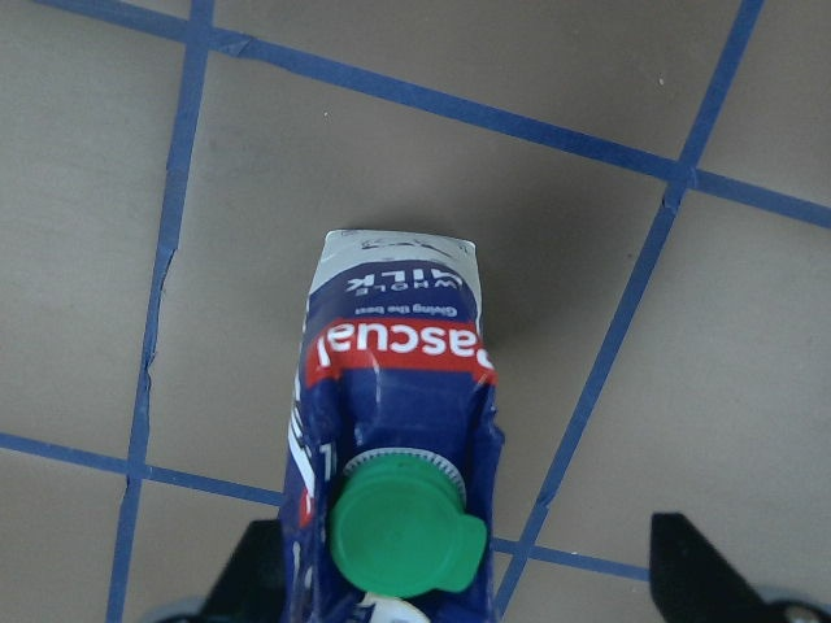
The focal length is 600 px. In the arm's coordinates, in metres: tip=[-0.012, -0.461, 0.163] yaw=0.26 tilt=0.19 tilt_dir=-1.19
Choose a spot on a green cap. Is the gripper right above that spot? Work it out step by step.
Green cap: at (397, 535)
Where the gripper would land: (462, 528)
Error right in the image ≈ -0.016 m
Error up in the image ≈ 0.016 m
Image right, in the arm's axes = (cos(yaw), sin(yaw)) = (cos(0.26), sin(0.26)) = (0.966, 0.257)
Image up, in the arm's axes = (-sin(yaw), cos(yaw)) = (-0.257, 0.966)
Move = error right × image right + error up × image up = -0.016 × (0.966, 0.257) + 0.016 × (-0.257, 0.966) = (-0.020, 0.011) m
Target = tip + move = (-0.012, -0.461) + (-0.020, 0.011) = (-0.032, -0.450) m
Distance to move = √((-0.020)² + 0.011²) = 0.023 m
Lined up (within 0.02 m)? 0.023 ≥ 0.02, so no
